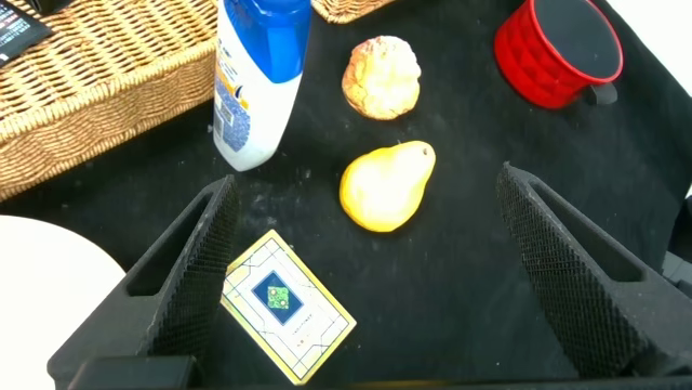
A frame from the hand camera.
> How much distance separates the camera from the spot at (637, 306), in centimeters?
around 6.9 cm
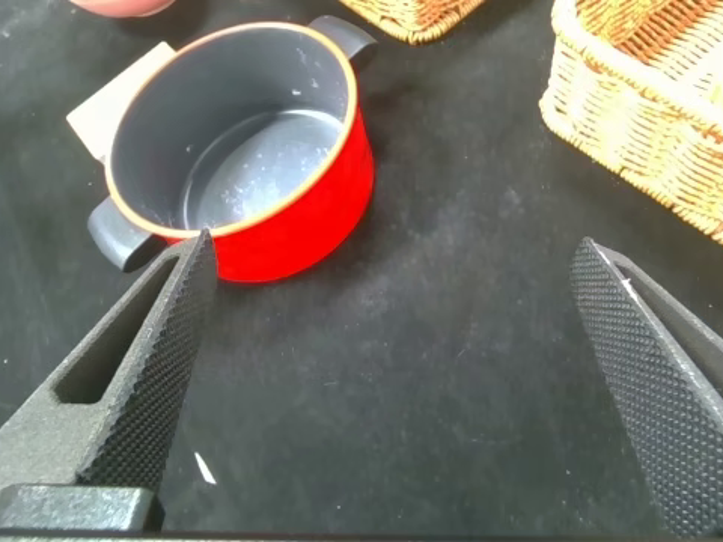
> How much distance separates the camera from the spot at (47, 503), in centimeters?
around 6.5 cm
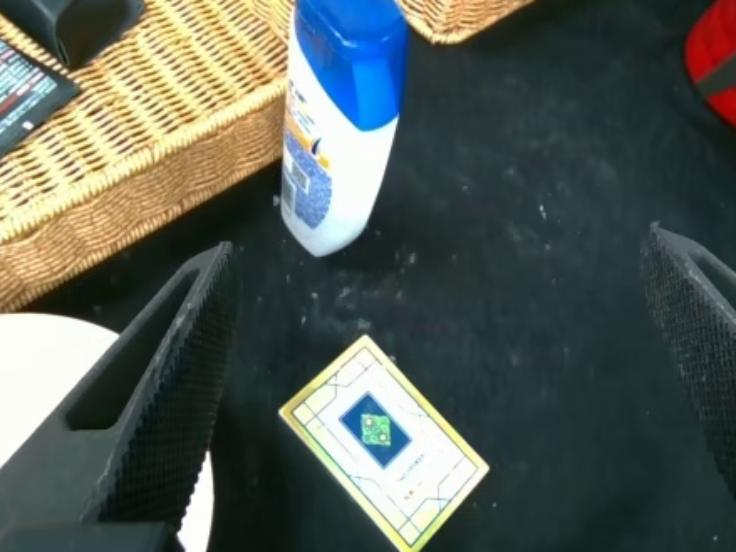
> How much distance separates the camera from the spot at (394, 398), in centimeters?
around 28.7 cm
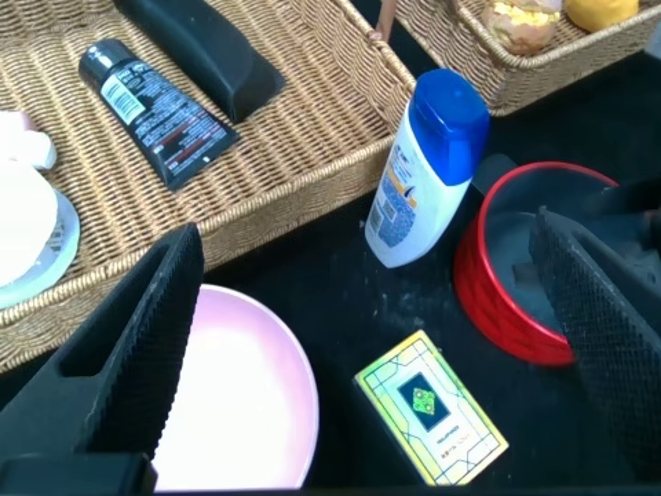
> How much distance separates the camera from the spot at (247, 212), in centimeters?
around 30.2 cm
